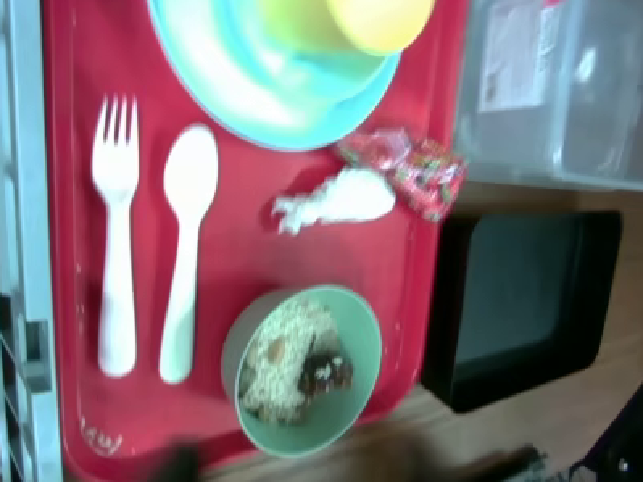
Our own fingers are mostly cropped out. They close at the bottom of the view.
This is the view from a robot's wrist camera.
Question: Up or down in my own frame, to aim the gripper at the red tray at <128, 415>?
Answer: Move the gripper down.

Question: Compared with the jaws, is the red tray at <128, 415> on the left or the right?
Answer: Hmm, left.

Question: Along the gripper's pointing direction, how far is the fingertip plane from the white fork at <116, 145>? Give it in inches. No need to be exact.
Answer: Approximately 9 in.

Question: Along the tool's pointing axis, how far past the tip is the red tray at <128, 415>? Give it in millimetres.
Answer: The red tray at <128, 415>: 186 mm.

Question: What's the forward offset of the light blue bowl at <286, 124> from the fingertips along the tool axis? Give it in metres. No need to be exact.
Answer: I'd say 0.28 m.

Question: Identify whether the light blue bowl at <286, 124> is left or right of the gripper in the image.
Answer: The light blue bowl at <286, 124>? left.

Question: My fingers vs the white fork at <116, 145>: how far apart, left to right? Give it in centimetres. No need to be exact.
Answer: Estimate: 10 cm to the left.

